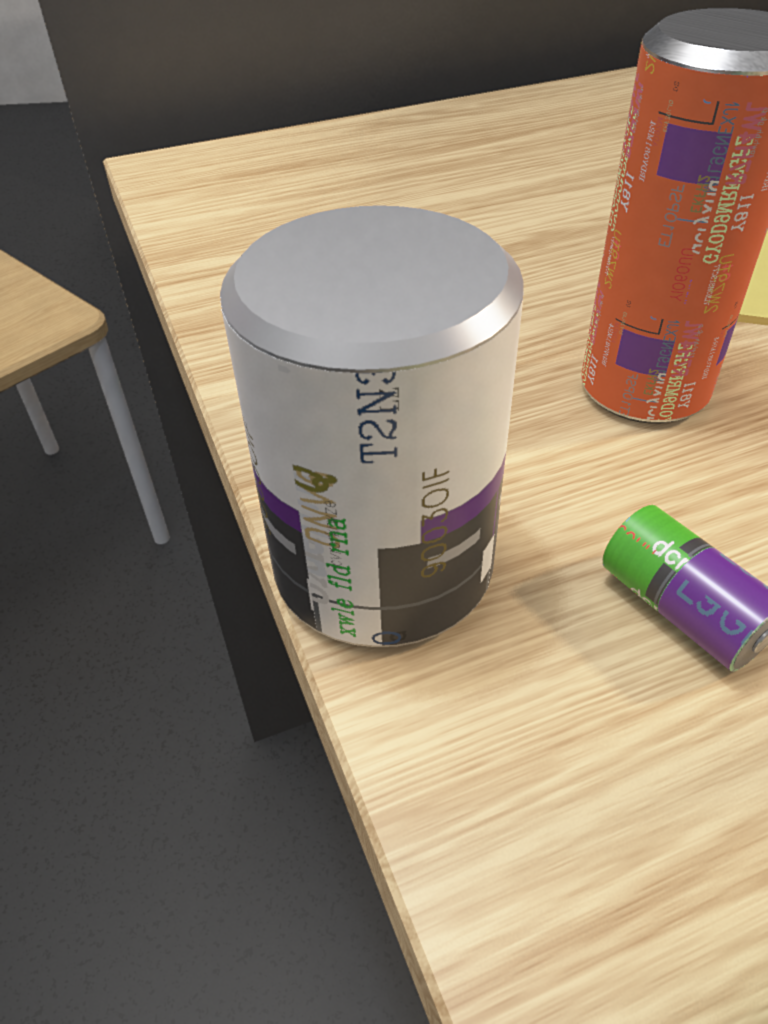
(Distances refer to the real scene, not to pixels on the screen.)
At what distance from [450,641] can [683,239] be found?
152 millimetres

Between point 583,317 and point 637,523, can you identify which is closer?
point 637,523

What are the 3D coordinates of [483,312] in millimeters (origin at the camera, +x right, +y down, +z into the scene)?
(22, -44, 176)

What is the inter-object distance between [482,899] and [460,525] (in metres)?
0.09

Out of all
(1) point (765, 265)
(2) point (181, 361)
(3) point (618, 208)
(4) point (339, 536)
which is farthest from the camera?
(1) point (765, 265)

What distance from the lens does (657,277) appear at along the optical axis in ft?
0.89

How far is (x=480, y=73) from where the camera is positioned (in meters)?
0.63

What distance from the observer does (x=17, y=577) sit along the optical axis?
4.607 ft

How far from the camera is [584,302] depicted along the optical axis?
1.257 feet

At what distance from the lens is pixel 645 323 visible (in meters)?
0.28

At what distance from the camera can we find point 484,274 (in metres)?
0.19

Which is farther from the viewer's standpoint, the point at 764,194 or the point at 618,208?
the point at 618,208

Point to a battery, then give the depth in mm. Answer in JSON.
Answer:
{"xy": [691, 585], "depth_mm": 231}

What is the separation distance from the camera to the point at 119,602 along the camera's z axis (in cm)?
135.9

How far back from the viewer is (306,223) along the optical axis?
208mm

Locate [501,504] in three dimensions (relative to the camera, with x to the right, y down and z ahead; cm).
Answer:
(4.3, -0.3, 28.8)

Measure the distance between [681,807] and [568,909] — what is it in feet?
0.14

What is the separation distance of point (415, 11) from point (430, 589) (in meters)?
0.53
